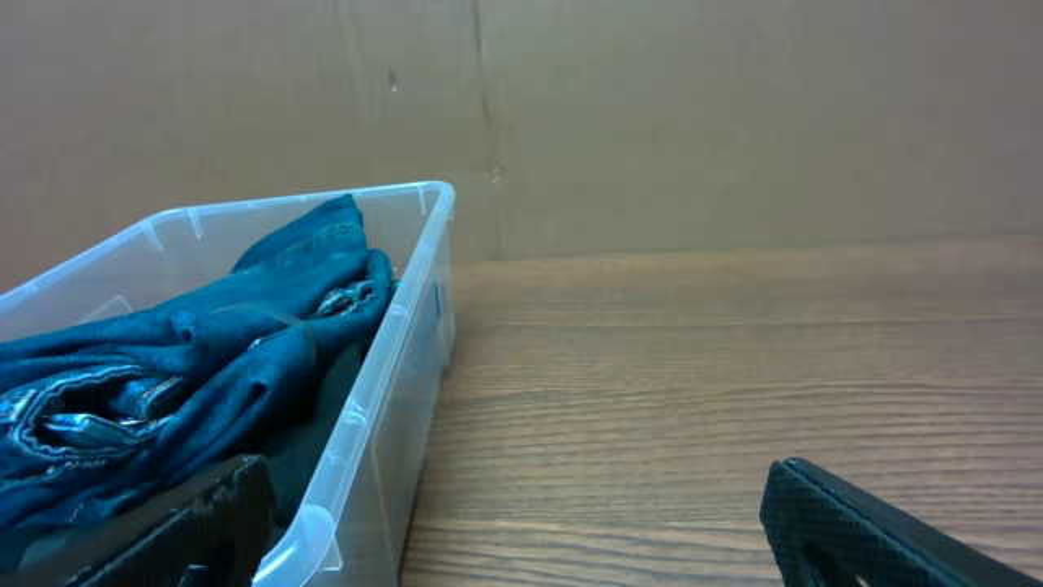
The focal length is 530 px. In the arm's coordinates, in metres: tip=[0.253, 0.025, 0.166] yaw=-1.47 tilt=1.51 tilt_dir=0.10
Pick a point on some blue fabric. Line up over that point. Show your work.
Blue fabric: pixel (139, 392)
Where the gripper would land: below the picture
Gap right in the picture ≈ -0.166 m
Gap up in the picture ≈ 0.107 m
Picture right, in the arm's axes = (cos(yaw), sin(yaw)) = (cos(-1.47), sin(-1.47)) = (0.101, -0.995)
Picture up, in the arm's axes = (-sin(yaw), cos(yaw)) = (0.995, 0.101)
Move = gap right × picture right + gap up × picture up = -0.166 × (0.101, -0.995) + 0.107 × (0.995, 0.101) = (0.090, 0.176) m
Goal = tip + move = (0.253, 0.025) + (0.090, 0.176) = (0.343, 0.201) m
Length of the move = √(0.090² + 0.176²) = 0.198 m
Lined up before the move (within 0.02 m)? 0.198 ≥ 0.02, so no
